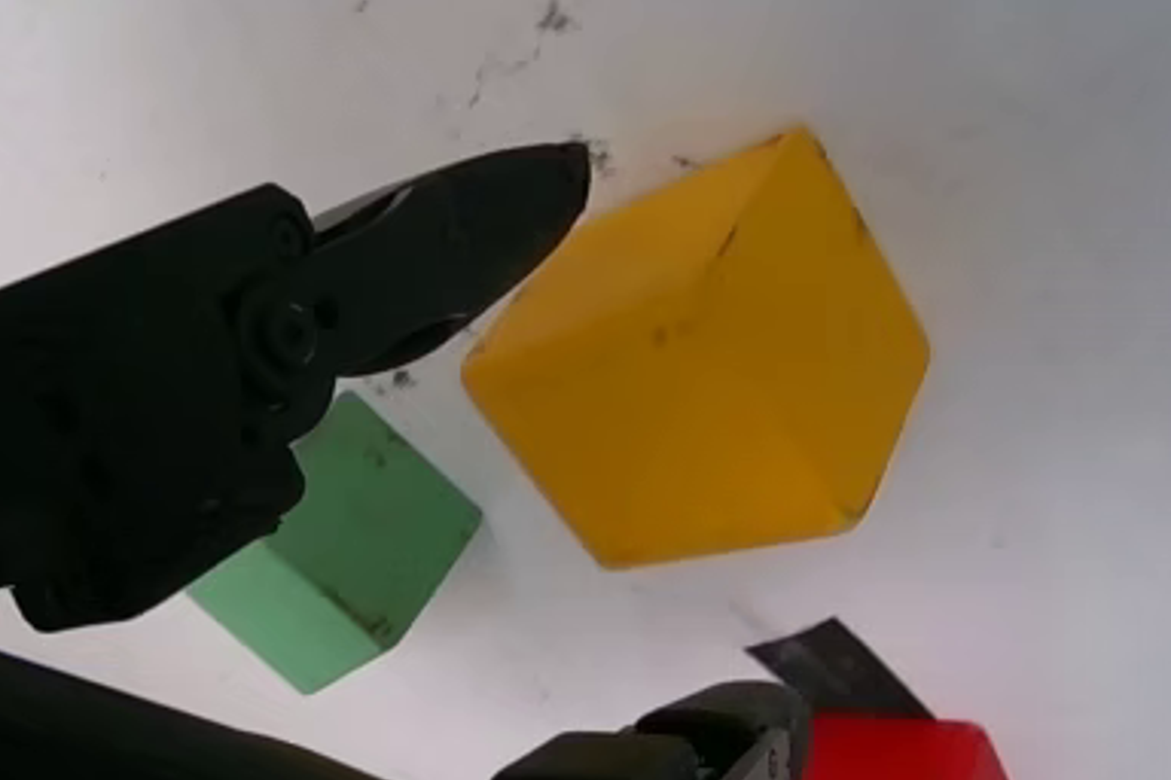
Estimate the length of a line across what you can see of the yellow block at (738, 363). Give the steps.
Actual span ≈ 6.5 cm
Edges: (530, 478), (891, 280)
Apparent span = √((891 - 530)² + (478 - 280)²) = 412 px
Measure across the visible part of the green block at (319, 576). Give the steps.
Actual span ≈ 6.2 cm
Edges: (257, 652), (419, 457)
Apparent span = √((419 - 257)² + (652 - 457)²) = 254 px
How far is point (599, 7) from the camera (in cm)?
18.9
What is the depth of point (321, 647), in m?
0.281
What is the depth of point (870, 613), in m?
0.253
